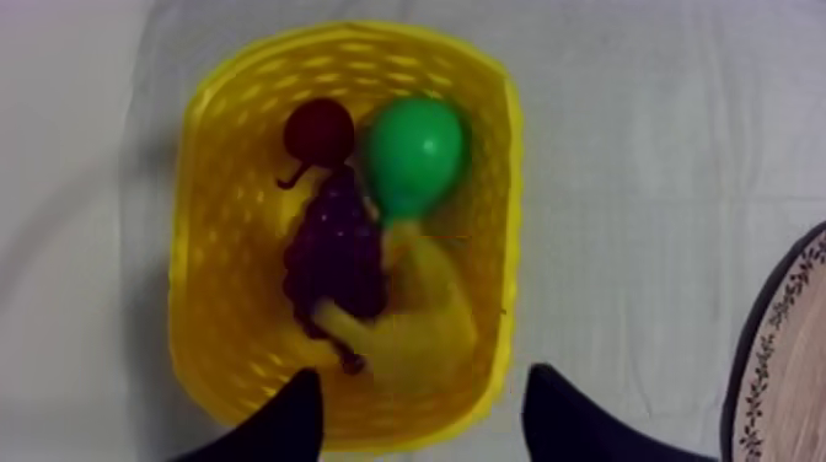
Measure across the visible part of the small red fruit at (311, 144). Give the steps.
Actual size ≈ 4.3 cm
Edges: (295, 109), (322, 168)
Size in the image = √((322 - 295)² + (168 - 109)²) = 65 px
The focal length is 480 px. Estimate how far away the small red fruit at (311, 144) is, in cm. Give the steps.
Depth = focal length × actual size / size in the image = 480 × 4.3 / 65 = 31.8 cm
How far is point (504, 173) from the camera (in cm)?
24.9
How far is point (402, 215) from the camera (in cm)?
29.9
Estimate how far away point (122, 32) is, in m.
0.341
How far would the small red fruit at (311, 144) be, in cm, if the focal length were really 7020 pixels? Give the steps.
Depth = focal length × actual size / size in the image = 7020 × 4.3 / 65 = 464.4 cm
